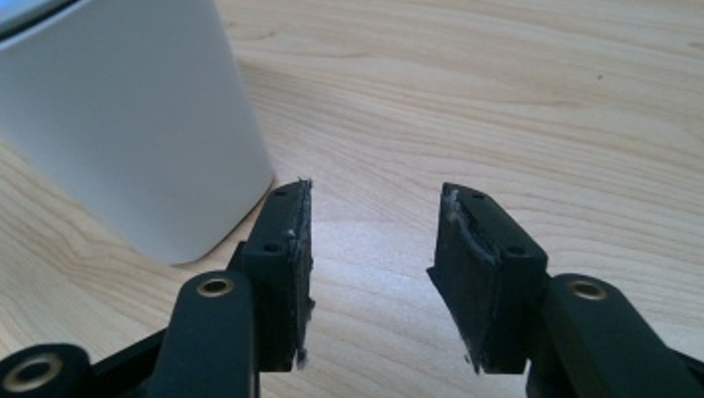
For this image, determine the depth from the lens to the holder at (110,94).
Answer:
about 11.4 cm
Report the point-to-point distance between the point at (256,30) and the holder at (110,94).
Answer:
about 17.8 cm
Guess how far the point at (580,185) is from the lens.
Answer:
about 18.3 cm
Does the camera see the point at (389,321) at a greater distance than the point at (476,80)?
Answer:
nope
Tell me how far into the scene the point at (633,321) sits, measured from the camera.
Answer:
about 6.4 cm
